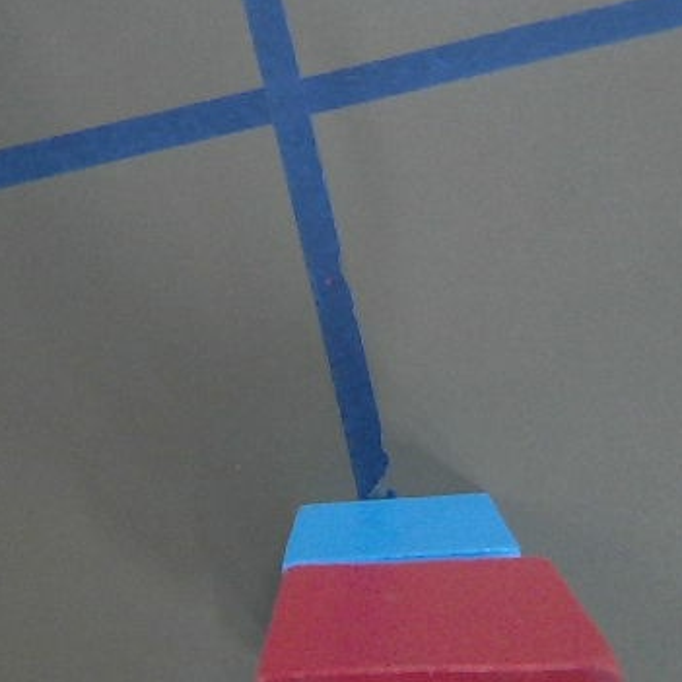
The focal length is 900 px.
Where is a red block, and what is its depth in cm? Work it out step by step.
Position in the image: (445, 642)
Edges: (267, 643), (607, 643)
Size in pixels = 607 - 267 = 340 px
True size ≈ 5.1 cm
Distance = focal length · true size / size in pixels = 900 · 5.1 / 340 = 13.5 cm
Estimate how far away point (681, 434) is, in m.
0.234
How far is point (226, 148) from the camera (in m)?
0.236
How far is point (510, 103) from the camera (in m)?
0.236
